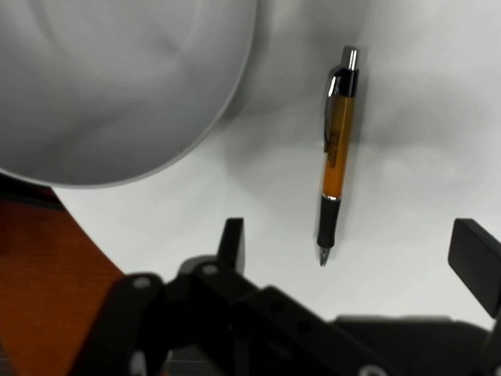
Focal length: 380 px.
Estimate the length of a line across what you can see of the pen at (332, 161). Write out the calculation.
True size: about 14.0 cm
Endpoints: (319, 262), (347, 46)
Size in pixels = sqrt((347 - 319)^2 + (262 - 46)^2) = 218 px
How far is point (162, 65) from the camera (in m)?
0.205
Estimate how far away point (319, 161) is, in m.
0.238
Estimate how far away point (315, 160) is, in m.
0.238
